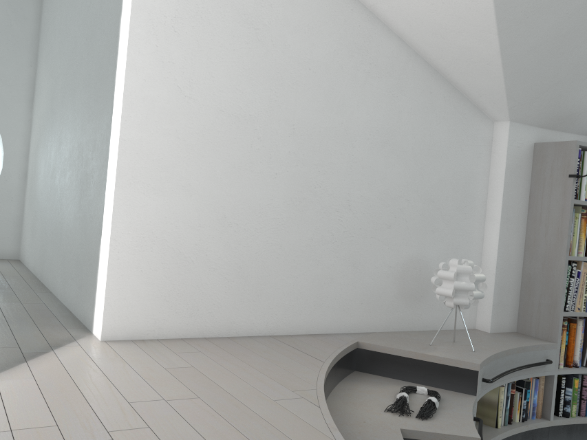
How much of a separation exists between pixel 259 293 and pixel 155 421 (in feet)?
4.84

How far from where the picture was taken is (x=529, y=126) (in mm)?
4302

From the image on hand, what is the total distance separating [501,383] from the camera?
12.1 ft

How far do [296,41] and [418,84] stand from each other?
926mm

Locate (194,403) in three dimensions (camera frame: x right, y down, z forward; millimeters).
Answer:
(-359, 665, 2225)

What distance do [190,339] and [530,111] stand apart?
8.92 feet

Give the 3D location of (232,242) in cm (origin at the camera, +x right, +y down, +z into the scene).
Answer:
(-33, 12, 334)

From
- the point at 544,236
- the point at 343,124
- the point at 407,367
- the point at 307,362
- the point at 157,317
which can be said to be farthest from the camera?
the point at 544,236

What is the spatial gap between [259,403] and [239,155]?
58.2 inches

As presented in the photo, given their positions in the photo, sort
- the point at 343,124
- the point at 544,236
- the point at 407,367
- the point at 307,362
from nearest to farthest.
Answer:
the point at 307,362 → the point at 407,367 → the point at 343,124 → the point at 544,236

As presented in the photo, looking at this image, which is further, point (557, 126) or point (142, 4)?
point (557, 126)

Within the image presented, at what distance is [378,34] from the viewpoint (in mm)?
3744

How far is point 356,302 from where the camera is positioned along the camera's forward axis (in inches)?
149

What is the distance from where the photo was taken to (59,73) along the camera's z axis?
4.67 metres

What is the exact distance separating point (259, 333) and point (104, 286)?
91 centimetres

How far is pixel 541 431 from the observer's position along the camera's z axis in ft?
13.2

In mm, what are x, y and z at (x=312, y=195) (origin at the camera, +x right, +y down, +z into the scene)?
(113, -144, 3579)

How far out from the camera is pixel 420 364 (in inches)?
134

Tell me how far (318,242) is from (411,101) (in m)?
1.13

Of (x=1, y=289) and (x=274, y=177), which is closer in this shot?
(x=274, y=177)

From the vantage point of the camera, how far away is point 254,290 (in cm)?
343

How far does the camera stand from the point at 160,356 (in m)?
2.83
